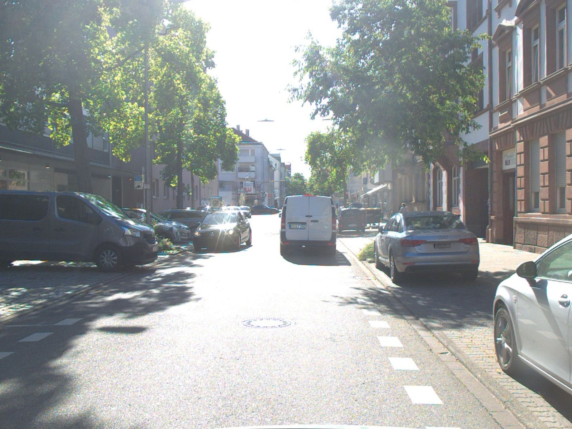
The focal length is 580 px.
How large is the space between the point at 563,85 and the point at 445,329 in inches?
449

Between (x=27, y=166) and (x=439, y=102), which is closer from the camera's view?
(x=439, y=102)

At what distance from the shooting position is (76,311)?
9.11 metres

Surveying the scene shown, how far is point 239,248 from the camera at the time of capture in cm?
2183

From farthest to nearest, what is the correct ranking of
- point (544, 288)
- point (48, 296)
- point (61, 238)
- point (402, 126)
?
1. point (402, 126)
2. point (61, 238)
3. point (48, 296)
4. point (544, 288)

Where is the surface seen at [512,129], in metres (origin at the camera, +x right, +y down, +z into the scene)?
(8.14, -2.92, 20.67)

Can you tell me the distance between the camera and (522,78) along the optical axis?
19278 mm

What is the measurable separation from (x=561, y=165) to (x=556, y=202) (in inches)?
41.4

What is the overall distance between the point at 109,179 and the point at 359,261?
93.9ft

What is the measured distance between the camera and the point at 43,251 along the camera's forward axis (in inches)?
569

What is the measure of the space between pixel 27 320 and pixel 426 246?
730 centimetres

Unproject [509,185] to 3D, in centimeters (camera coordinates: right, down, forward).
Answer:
(864, -107, 2219)

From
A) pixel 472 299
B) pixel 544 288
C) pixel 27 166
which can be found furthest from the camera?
pixel 27 166

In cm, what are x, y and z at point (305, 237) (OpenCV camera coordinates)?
(60, 68, 1812)

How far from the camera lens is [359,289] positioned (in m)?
11.2

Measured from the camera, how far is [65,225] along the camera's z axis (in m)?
14.4

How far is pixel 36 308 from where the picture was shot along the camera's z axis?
31.4ft

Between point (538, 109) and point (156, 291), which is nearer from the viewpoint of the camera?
point (156, 291)

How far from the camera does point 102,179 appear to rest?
41.0 meters

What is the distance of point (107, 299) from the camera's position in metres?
10.2

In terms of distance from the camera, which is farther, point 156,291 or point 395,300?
point 156,291

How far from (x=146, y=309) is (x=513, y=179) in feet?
57.4

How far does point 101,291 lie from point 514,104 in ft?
50.4
